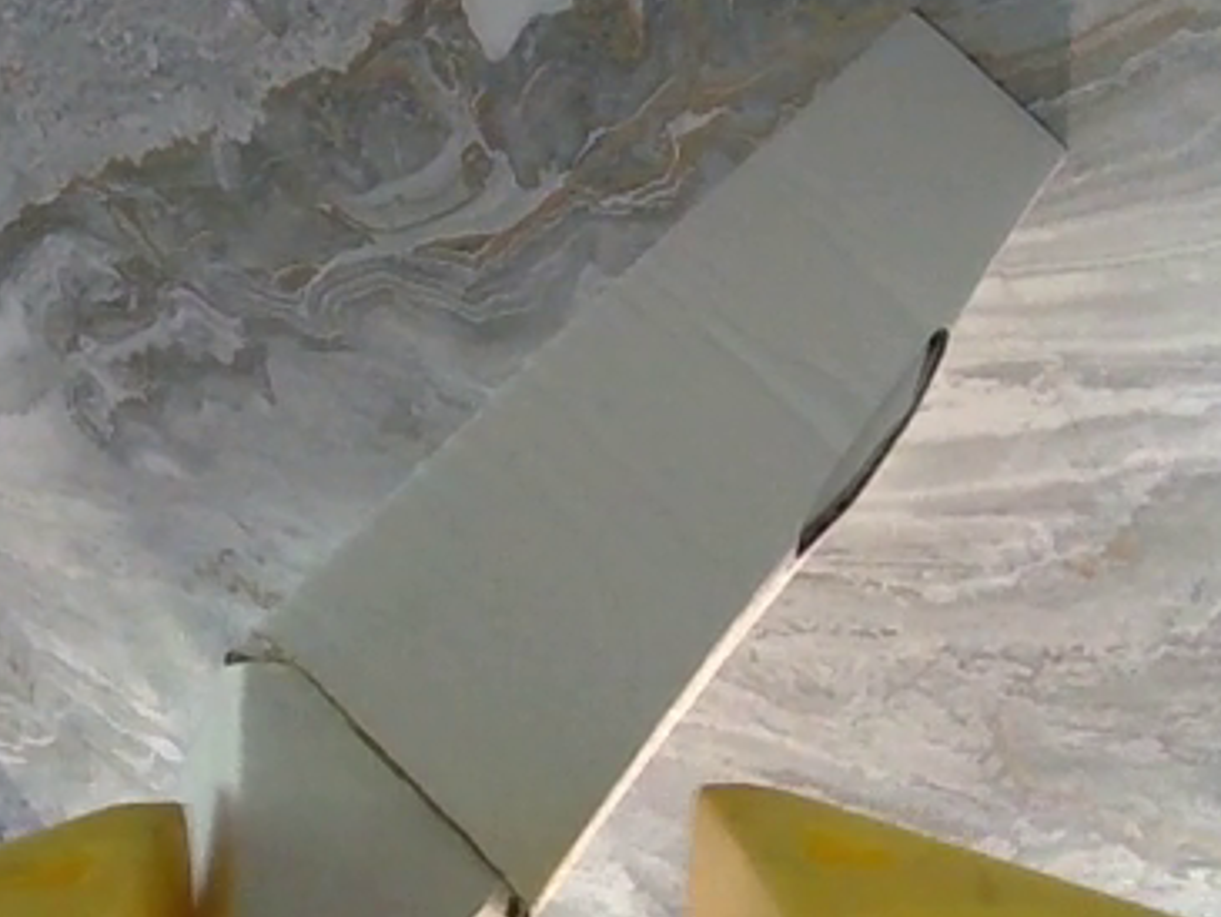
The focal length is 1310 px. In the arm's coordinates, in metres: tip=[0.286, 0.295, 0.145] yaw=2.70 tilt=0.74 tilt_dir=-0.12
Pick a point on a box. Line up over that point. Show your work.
Box: at (684, 466)
Going straight down, the gripper lands at: (447, 857)
Offset right in the image ~ -0.006 m (measured parallel to the ground, though from here the point appears right of the landing spot)
Offset up in the image ~ 0.006 m
Image right, in the arm's axes = (cos(yaw), sin(yaw)) = (cos(2.70), sin(2.70)) = (-0.904, 0.427)
Image up, in the arm's axes = (-sin(yaw), cos(yaw)) = (-0.427, -0.904)
Move = offset right * image right + offset up * image up = -0.006 * (-0.904, 0.427) + 0.006 * (-0.427, -0.904) = (0.003, -0.008) m
Target = tip + move = (0.286, 0.295) + (0.003, -0.008) = (0.289, 0.287) m
Length of the move = sqrt(0.003**2 + (-0.008)**2) = 0.009 m
Lined up already (within 0.02 m)? 0.009 < 0.02, so yes
